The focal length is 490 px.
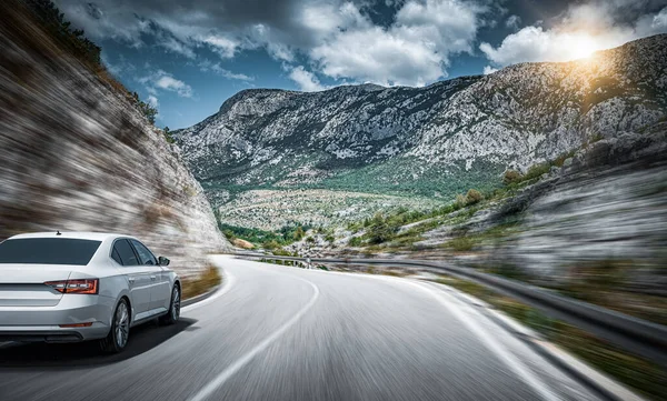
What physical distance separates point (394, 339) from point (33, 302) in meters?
4.63

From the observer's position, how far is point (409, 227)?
42.7 metres

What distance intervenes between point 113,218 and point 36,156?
2.47 metres

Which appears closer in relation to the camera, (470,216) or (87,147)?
(87,147)

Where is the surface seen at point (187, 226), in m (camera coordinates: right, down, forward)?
(-5.51, 0.96, 18.64)

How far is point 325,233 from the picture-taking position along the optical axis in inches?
2522

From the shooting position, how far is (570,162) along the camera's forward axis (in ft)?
70.0

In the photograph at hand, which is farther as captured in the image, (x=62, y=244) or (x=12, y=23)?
(x=12, y=23)

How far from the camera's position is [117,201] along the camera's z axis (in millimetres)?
13094

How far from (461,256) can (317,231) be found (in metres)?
44.6

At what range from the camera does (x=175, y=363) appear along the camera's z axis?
5.58m

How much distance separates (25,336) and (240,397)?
2.63 meters

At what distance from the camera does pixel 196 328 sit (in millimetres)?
8258

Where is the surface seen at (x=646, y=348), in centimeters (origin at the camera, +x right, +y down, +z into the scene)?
(306, 144, 483)

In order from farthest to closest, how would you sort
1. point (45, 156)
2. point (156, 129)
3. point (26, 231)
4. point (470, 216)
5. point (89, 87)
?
point (470, 216) → point (156, 129) → point (89, 87) → point (45, 156) → point (26, 231)

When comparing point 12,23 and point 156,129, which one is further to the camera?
point 156,129

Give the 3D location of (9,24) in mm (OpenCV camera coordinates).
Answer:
(-8083, -4381, 12336)

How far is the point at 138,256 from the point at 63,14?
16402 mm

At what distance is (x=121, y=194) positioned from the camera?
1365 centimetres

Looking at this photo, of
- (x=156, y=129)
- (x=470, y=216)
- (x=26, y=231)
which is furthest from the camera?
(x=470, y=216)

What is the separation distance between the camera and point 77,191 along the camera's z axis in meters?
11.3

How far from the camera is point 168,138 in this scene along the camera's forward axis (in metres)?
32.7

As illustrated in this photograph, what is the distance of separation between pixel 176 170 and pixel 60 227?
17.0 metres
